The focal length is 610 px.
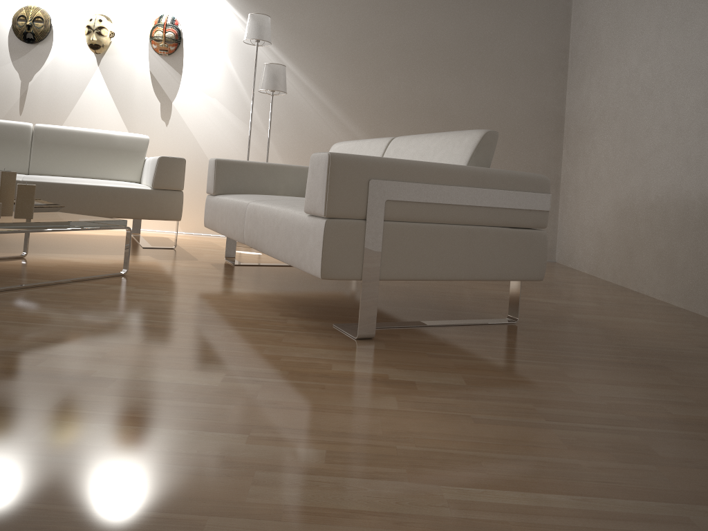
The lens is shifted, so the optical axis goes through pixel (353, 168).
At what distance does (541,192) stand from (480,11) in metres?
3.08

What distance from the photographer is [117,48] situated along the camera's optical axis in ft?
16.1

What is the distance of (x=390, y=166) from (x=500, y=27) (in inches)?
133

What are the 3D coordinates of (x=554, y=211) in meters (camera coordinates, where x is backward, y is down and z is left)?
(-4.89, 0.35, -1.62)

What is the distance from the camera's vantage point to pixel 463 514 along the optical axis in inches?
35.6

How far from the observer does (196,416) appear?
47.0 inches

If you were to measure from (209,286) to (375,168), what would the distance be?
3.64 ft

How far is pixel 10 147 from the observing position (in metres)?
3.87

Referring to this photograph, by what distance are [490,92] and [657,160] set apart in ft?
5.76

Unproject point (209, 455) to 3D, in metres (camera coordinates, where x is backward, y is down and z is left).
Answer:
(-1.03, 0.49, 0.25)

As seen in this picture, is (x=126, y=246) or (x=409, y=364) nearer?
(x=409, y=364)

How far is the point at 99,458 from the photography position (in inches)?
39.0

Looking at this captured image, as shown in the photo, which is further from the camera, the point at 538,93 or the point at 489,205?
the point at 538,93

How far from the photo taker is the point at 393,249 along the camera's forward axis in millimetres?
1939

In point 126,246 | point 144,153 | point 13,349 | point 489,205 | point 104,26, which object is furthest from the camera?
point 104,26

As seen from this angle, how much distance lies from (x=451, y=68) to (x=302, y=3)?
1.33 meters

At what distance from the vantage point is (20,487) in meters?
0.88

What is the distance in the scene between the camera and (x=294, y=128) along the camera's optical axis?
16.1ft

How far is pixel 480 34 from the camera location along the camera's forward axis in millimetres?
4934

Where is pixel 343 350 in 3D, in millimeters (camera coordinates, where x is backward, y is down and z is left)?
(-1761, 528, 29)

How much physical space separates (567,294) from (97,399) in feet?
8.38

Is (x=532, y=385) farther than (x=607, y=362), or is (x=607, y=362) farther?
(x=607, y=362)

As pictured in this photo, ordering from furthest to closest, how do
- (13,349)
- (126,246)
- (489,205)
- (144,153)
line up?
1. (144,153)
2. (126,246)
3. (489,205)
4. (13,349)
